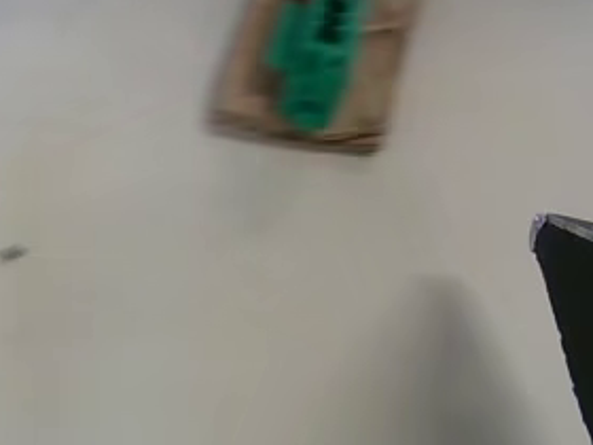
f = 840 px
The photo places the spot at <109, 111> at a depth of 12.7 centimeters.
The distance separating the spot at <265, 437> and the block @ <327, 34> is roughly 5.8 centimeters.
The direct distance between the spot at <367, 306> and the spot at <126, 181> works out to 3.8 centimeters.
The distance from the camera to the spot at <265, 77> is 13.1 centimeters.
The block @ <327, 34> is at a depth of 12.4 centimeters.
From the viewpoint of this photo, the spot at <126, 181> is 12.0 centimeters away.
Along the camera's viewing axis, the spot at <261, 227> is 11.9 centimeters out.
